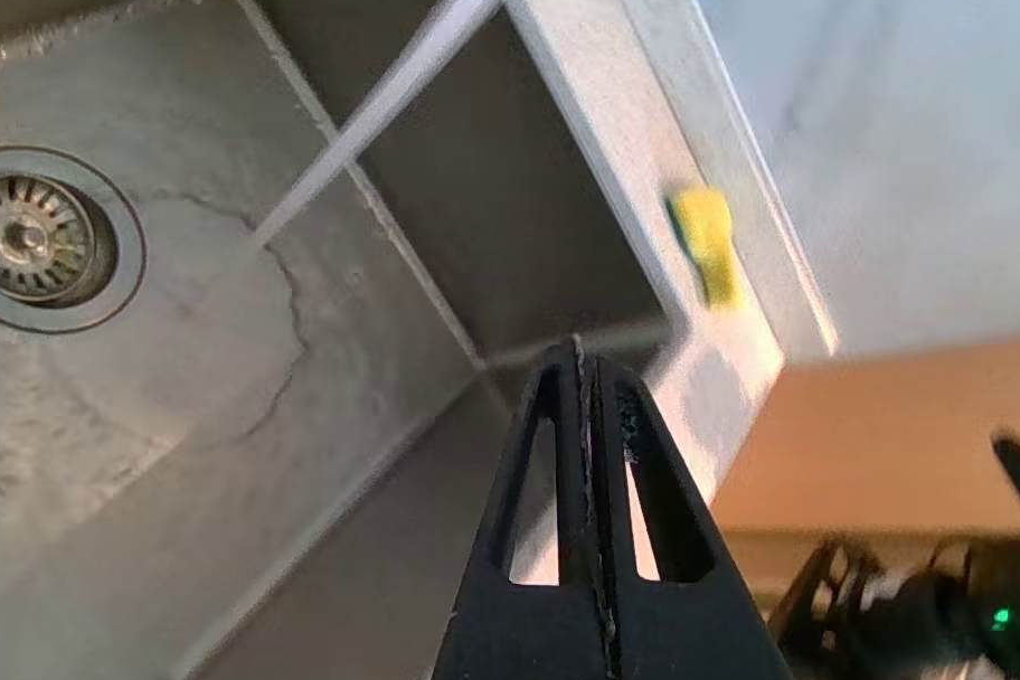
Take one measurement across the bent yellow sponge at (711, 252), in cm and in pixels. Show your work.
Actual span: about 9.8 cm
Edge pixels: (691, 186), (729, 309)
Span in the image = sqrt((729 - 691)^2 + (309 - 186)^2) = 129 px
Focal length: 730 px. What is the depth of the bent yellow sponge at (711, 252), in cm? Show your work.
Depth = focal length * actual span / span in the image = 730 * 9.8 / 129 = 55.5 cm
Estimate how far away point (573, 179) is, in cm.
52.3
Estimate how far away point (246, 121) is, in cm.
56.5
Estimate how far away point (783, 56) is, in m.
0.513
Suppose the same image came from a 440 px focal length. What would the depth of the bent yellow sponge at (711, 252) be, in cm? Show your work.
Depth = focal length * actual span / span in the image = 440 * 9.8 / 129 = 33.4 cm
